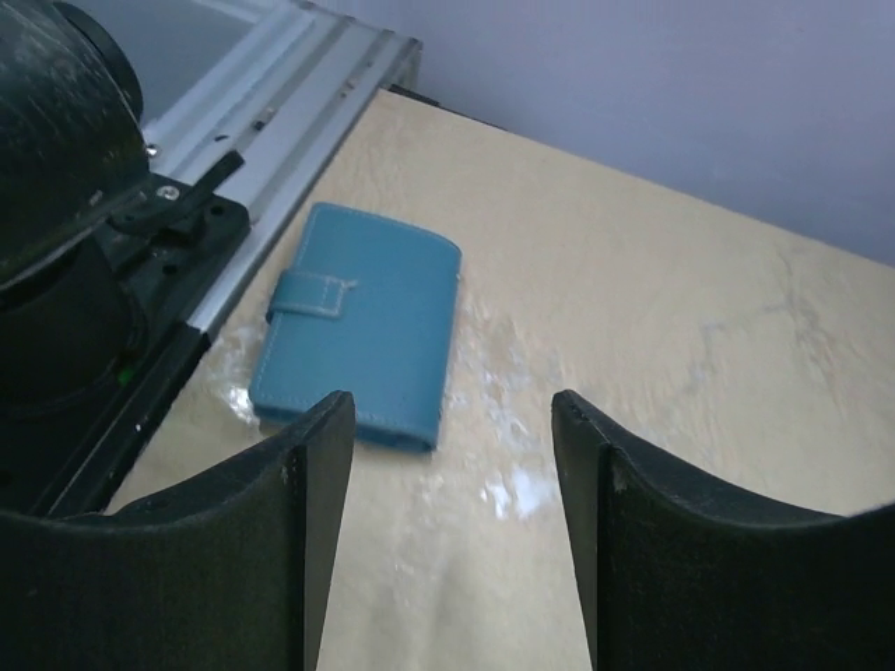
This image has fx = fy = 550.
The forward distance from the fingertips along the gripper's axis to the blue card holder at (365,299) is 8.0 centimetres.
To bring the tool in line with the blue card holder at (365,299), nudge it left.
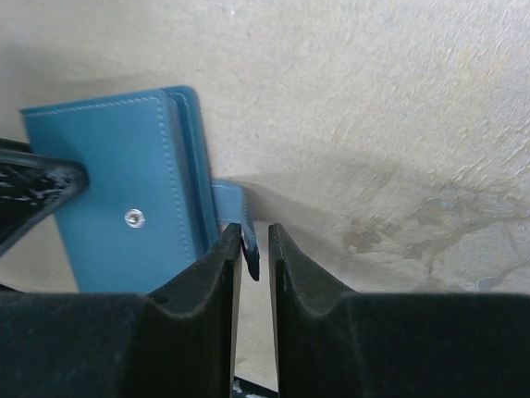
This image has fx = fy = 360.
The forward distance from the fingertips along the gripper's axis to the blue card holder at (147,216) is 0.8 centimetres.
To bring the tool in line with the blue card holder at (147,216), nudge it left.
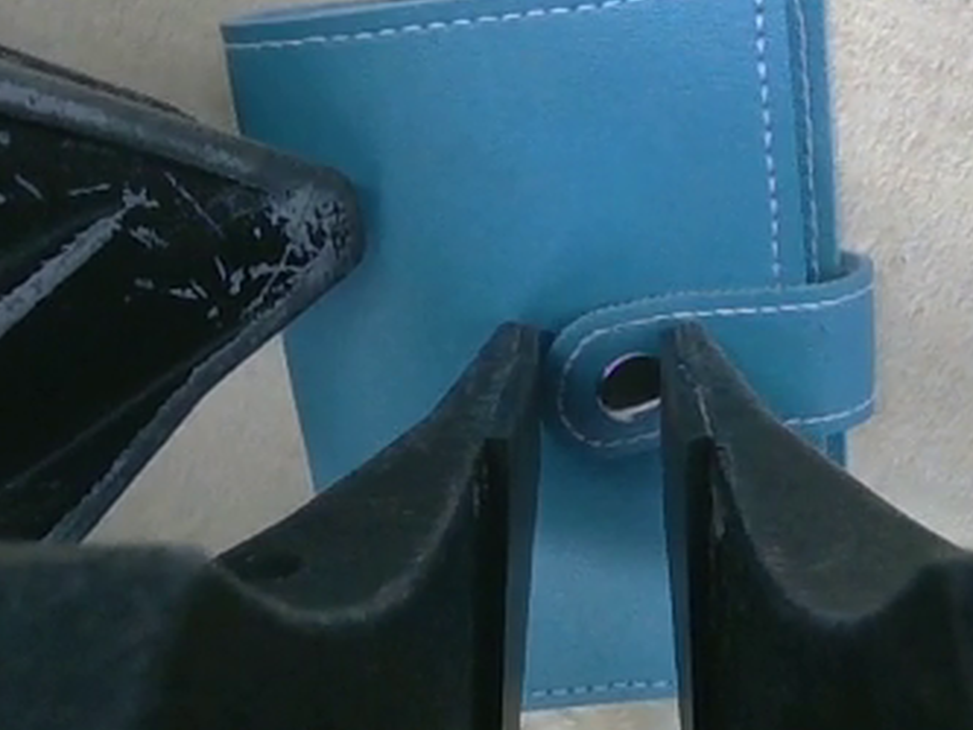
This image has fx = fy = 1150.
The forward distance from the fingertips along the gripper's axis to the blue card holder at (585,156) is 1.7 centimetres.
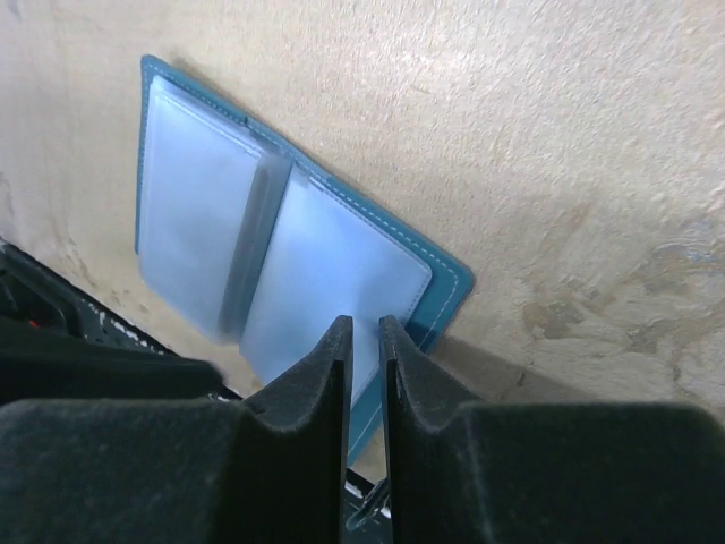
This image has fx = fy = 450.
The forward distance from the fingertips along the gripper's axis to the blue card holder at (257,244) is 3.6 centimetres.
